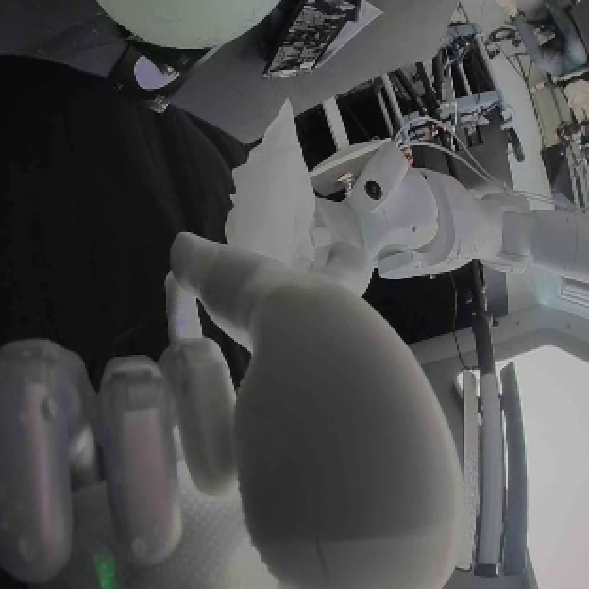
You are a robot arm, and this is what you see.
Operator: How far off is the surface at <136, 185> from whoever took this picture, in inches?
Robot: 24.6 inches
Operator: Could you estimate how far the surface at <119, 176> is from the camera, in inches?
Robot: 22.2 inches
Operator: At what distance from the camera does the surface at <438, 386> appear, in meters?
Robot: 2.166 meters
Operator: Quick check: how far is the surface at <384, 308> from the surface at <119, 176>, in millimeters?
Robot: 2895 millimeters
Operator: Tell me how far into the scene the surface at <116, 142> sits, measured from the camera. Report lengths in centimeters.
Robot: 56.2 centimeters
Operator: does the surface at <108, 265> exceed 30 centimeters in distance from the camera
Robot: Yes
